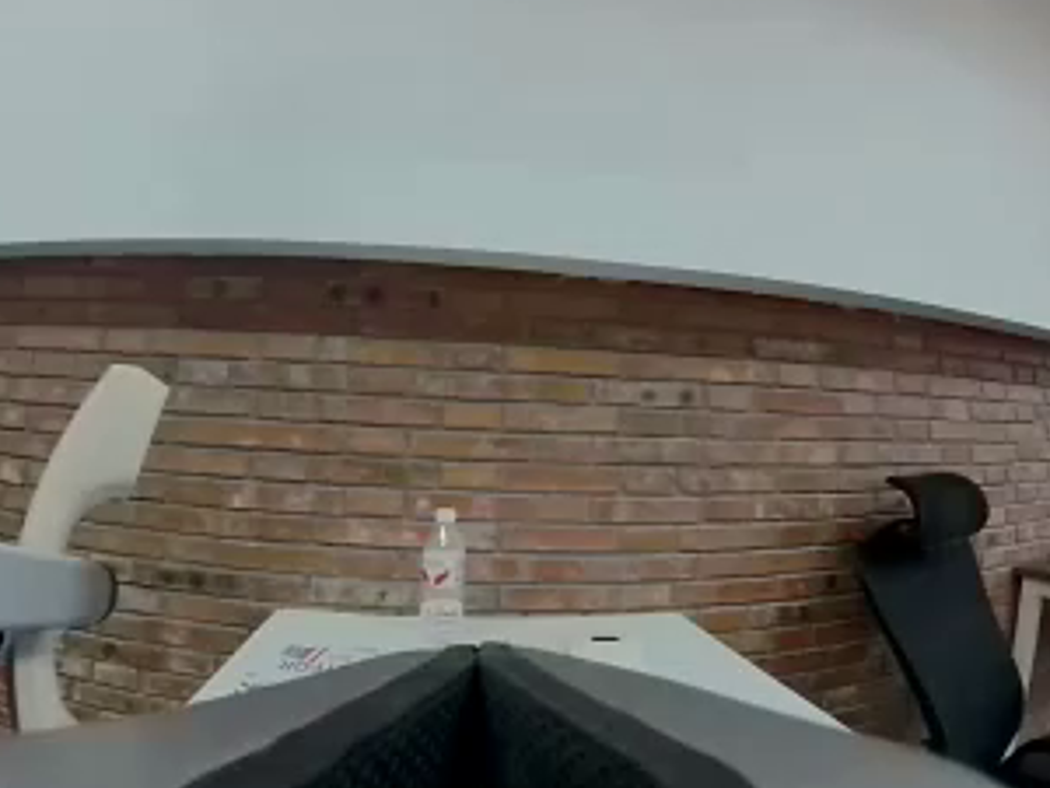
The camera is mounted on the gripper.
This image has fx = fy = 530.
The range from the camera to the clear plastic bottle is 0.834 metres.
